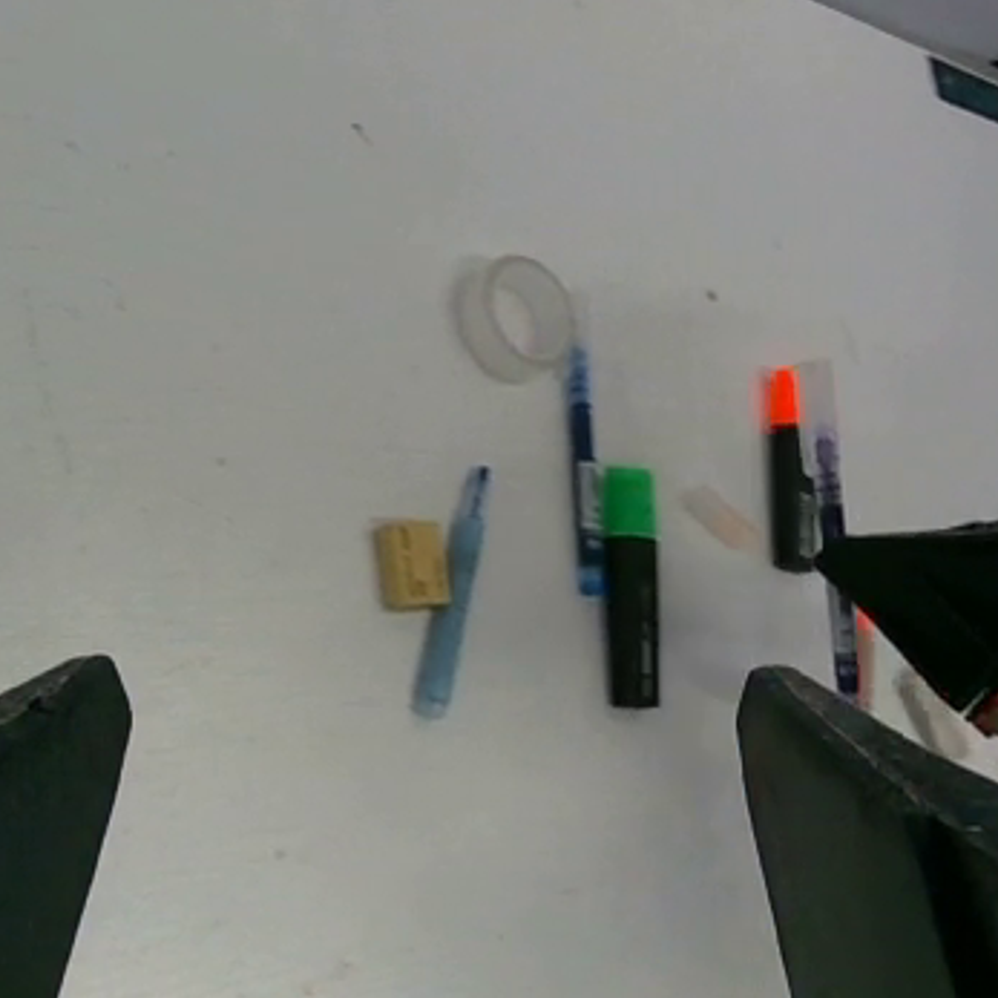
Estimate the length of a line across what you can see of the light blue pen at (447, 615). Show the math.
Physical span ≈ 10.5 cm
Edges: (428, 717), (477, 466)
Span in the image = √((477 − 428)² + (717 − 466)²) = 256 px
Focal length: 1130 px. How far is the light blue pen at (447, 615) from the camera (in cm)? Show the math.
Depth = focal length × physical span ÷ span in the image = 1130 × 10.5 ÷ 256 = 46.3 cm
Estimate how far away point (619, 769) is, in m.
0.475
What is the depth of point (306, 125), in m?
0.454
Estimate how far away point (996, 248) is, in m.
0.766
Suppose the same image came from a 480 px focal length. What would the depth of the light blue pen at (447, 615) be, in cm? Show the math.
Depth = focal length × physical span ÷ span in the image = 480 × 10.5 ÷ 256 = 19.7 cm
